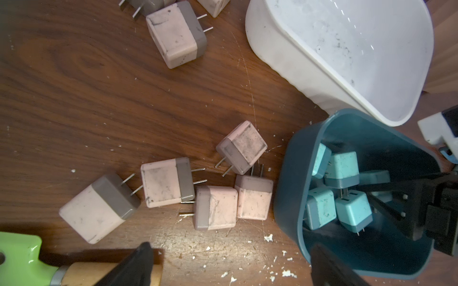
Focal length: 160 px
- white tub position in the image: (285, 57)
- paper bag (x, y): not in this picture
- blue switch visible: 0
- dark teal tub (x, y): (287, 173)
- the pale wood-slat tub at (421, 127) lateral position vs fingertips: pale wood-slat tub not found
